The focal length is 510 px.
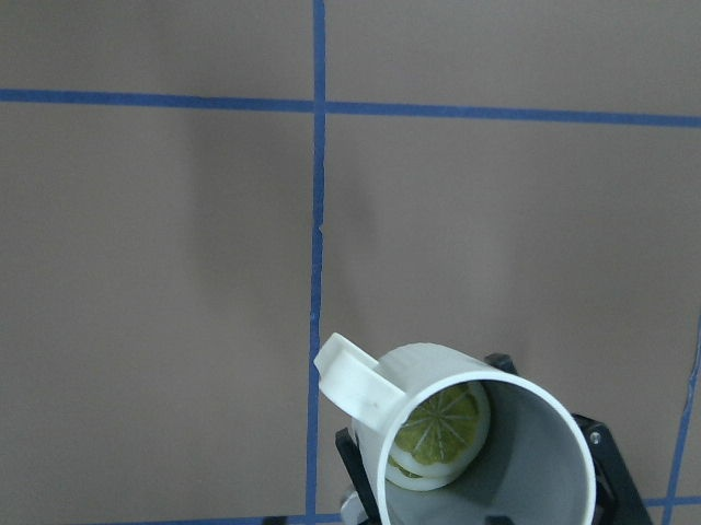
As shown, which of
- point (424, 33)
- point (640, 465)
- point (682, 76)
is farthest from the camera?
point (640, 465)

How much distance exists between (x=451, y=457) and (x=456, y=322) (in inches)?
9.50

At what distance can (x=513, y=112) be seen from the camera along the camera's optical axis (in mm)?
452

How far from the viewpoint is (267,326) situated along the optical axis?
46.7 cm

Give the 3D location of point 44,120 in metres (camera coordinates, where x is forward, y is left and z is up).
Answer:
(0.414, 0.250, 0.118)

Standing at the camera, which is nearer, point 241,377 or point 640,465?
point 241,377

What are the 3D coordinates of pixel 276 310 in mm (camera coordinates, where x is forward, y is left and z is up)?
(465, 68, -41)

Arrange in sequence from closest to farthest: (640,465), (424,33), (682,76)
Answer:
(424,33) < (682,76) < (640,465)

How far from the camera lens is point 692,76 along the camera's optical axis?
46.1 centimetres

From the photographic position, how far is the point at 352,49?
427mm

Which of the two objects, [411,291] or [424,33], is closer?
[424,33]

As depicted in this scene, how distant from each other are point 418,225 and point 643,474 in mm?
368

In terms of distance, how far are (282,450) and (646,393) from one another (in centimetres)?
37.4

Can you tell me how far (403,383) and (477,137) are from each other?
308mm

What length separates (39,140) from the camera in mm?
417

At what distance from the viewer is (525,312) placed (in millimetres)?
490

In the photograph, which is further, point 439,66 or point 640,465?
point 640,465

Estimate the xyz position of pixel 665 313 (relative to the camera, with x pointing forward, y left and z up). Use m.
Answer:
(0.506, -0.313, -0.048)

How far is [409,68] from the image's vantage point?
0.435 metres

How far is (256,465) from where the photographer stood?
49.2 cm

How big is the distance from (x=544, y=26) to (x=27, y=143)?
446mm

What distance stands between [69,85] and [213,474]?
368mm

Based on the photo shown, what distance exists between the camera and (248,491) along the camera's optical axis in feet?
1.628
